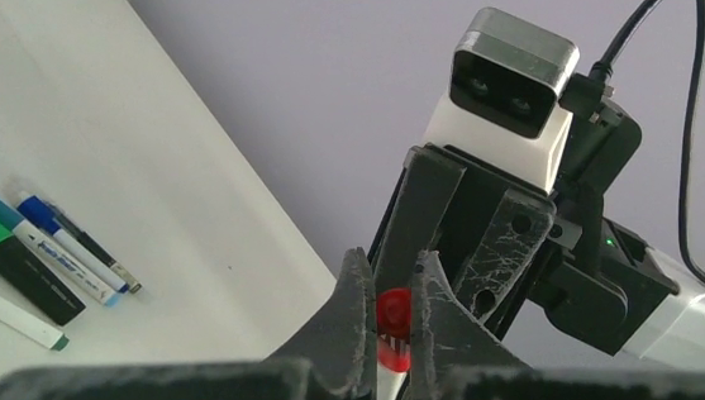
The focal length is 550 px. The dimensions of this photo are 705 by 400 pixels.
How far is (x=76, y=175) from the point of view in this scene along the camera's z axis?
51.9 cm

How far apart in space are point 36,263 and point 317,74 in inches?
17.53

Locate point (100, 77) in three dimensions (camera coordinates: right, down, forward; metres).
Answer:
(-0.280, -0.137, 0.635)

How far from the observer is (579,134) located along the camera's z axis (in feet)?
0.890

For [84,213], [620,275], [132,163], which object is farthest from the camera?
[132,163]

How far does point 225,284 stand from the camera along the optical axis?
1.873ft

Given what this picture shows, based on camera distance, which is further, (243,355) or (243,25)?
(243,25)

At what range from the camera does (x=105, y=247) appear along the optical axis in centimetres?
49.1

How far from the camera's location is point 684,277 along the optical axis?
321 mm

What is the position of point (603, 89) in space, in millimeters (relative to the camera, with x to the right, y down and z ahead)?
(94, -42, 196)

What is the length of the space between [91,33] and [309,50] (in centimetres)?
26.4

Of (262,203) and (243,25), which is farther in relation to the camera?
(243,25)

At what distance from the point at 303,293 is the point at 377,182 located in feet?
0.612

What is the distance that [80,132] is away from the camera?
1.827 ft

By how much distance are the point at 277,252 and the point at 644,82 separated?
48.8 cm

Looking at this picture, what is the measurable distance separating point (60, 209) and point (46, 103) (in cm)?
13.4

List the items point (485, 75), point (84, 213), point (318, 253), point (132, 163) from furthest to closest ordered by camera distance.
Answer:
point (318, 253) → point (132, 163) → point (84, 213) → point (485, 75)

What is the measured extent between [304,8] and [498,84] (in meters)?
0.605

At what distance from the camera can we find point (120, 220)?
52.4cm

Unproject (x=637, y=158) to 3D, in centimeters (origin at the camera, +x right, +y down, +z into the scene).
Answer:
(34.6, -5.0, 63.0)

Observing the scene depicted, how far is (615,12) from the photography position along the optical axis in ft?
2.024

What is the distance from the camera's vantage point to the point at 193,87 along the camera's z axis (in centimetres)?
82.1

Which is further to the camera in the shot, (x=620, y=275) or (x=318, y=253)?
(x=318, y=253)
